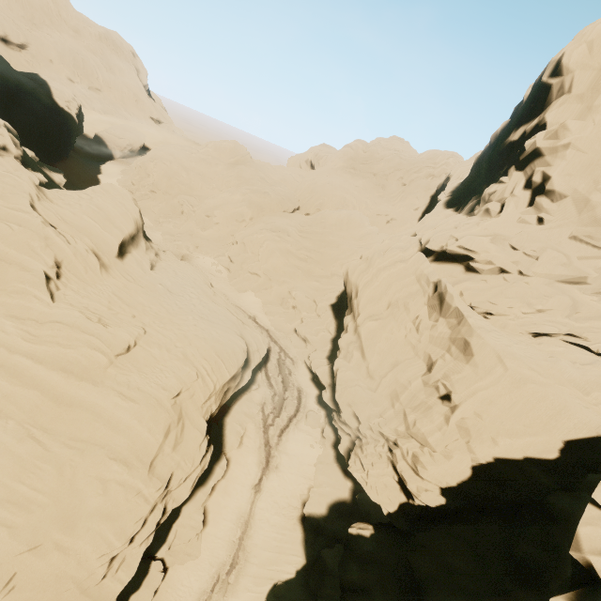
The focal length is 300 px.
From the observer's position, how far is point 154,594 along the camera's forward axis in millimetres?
18266

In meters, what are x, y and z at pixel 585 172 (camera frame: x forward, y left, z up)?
(16.66, -15.80, 7.10)

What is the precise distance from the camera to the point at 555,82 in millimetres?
16906

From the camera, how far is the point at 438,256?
2192cm

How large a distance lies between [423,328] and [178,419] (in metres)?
16.1

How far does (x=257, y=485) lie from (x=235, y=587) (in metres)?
6.00

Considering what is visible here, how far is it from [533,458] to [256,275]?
34.3 metres

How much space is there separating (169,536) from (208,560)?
3.51 metres

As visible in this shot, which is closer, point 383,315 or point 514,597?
point 514,597

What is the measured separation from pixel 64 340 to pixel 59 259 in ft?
21.2

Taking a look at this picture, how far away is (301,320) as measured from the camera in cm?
3703

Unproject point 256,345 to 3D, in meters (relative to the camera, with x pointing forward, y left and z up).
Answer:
(27.42, 3.98, -4.07)

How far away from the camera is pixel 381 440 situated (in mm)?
20438

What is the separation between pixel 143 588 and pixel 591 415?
25.5 meters

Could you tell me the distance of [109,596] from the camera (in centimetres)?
1397

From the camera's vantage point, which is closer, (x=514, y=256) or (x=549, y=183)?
(x=549, y=183)

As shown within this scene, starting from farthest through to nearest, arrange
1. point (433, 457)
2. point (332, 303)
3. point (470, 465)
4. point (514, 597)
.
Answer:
point (332, 303), point (433, 457), point (470, 465), point (514, 597)

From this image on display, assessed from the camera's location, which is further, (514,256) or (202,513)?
(202,513)

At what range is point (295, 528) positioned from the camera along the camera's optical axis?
2225cm

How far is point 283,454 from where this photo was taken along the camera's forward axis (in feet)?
86.9

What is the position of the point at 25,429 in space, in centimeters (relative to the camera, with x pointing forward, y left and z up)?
(1363, 1246, -586)

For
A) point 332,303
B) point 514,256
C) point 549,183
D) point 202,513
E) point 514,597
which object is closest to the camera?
point 514,597

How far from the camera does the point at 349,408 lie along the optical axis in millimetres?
22141
